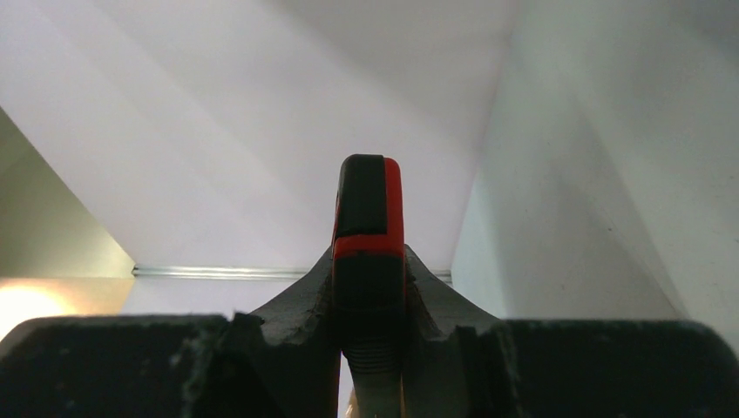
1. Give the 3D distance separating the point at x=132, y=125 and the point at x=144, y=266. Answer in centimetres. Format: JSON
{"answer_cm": 53.4}
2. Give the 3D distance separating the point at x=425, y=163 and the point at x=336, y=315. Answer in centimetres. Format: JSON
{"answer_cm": 71.3}
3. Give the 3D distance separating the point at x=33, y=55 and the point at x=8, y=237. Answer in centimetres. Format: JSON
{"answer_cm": 114.9}
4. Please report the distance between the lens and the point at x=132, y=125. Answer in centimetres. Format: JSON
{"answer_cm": 72.7}
